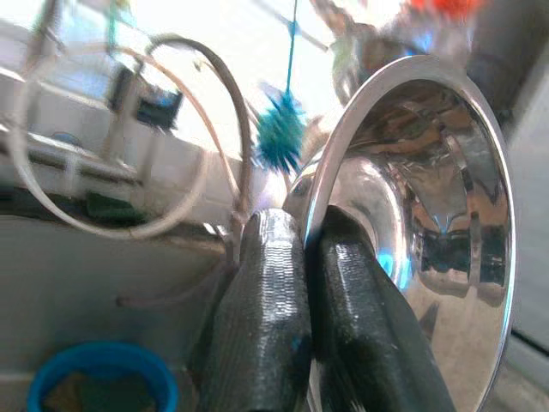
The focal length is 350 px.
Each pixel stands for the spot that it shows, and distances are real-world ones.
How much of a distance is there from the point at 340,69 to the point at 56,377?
0.554 meters

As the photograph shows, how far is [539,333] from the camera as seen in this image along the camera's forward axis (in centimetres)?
53.1

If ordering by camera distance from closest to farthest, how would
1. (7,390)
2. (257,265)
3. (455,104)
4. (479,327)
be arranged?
(257,265) < (455,104) < (479,327) < (7,390)

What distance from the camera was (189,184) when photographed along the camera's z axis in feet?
1.683

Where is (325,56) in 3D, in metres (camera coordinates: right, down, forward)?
(0.074, -0.227, 0.514)

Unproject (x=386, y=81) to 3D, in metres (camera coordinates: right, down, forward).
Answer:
(0.032, -0.037, 0.100)

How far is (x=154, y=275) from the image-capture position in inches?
18.85

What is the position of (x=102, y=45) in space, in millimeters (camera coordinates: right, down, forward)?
(-195, -182, 382)

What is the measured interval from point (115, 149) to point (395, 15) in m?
0.387

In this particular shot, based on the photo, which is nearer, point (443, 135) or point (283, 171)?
point (443, 135)

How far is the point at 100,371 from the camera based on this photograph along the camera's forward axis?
452mm

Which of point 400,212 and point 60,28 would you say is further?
point 60,28

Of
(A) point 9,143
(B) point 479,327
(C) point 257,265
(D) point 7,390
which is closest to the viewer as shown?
(C) point 257,265

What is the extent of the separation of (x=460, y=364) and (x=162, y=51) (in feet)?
1.384

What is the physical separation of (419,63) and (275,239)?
0.083 meters

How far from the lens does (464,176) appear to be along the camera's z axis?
17.2 centimetres

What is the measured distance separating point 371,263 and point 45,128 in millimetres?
468

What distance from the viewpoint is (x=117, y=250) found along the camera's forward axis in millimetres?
441

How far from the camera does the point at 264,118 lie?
0.381 metres

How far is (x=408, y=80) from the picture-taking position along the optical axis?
11.0cm

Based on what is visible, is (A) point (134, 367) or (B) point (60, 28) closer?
(B) point (60, 28)

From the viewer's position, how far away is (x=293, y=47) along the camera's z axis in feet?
1.390

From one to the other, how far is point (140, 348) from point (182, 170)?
261 mm
